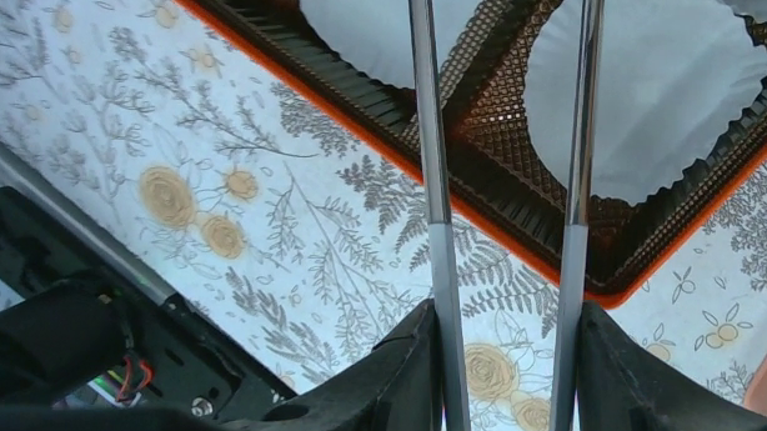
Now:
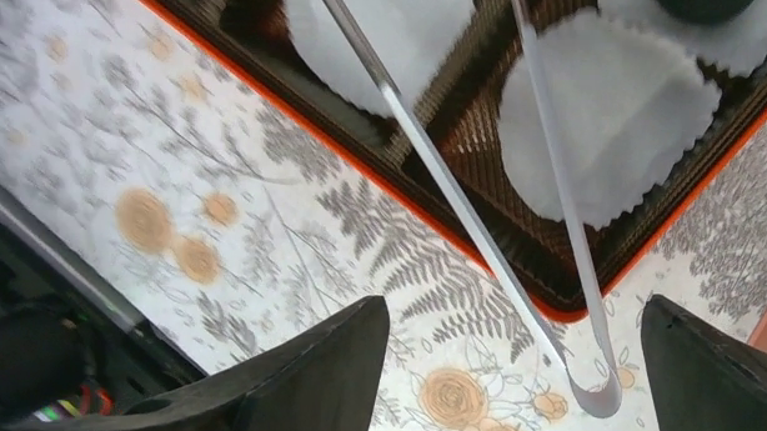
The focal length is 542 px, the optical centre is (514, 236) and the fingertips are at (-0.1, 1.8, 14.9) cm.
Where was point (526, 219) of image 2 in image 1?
[555, 193]
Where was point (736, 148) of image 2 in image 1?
out of view
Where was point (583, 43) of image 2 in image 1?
[618, 3]
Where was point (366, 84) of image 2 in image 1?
[380, 52]
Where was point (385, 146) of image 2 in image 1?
[403, 121]
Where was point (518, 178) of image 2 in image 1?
[545, 150]
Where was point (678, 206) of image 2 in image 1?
[726, 185]
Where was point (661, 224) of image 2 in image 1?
[706, 203]
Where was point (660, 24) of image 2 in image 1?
out of view
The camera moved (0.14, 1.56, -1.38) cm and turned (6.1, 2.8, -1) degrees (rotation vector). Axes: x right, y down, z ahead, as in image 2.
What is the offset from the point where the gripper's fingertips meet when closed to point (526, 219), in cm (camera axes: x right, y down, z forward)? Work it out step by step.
Same point in image 1: (555, 193)
Lens distortion: small
With the camera's turn undone = (555, 193) rotated by (-6.1, -2.8, 1) degrees = (529, 251)
Disparity in y = 251 - 219 = 32 px
Pixels from centre = 251 - 236 = 15 px
Depth = (focal length * move down - pixels from centre * move ahead) / disparity = (542 * 1.56 - 15 * (-1.38)) / 32 = (845.52 - (-20.7)) / 32 = 866.22 / 32 = 27.1 cm
Right of the camera = (x - centre x) * depth / focal length = (526 - 514) * 27.1 / 542 = 0.6 cm
Down from the camera = (y - centre y) * depth / focal length = (219 - 236) * 27.1 / 542 = -0.9 cm
From the fingertips = (right, down, depth) - fingertips = (0.6, -0.9, 27.1) - (-0.1, 1.8, 14.9) = (0.7, -2.7, 12.2) cm
If I closed now, would that point be between the fingertips? no
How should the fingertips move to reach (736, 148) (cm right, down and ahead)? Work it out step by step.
Same point in image 1: out of view, so can't triangulate
Depth by eye ~ 19.4 cm
Right of the camera = (x - centre x) * depth / focal length = (736 - 514) * 19.4 / 542 = 7.9 cm
Down from the camera = (y - centre y) * depth / focal length = (148 - 236) * 19.4 / 542 = -3.1 cm
From the fingertips = (right, down, depth) - fingertips = (7.9, -3.1, 19.4) - (-0.1, 1.8, 14.9) = (8.0, -4.9, 4.5) cm
If I closed now, would that point be between the fingertips? no
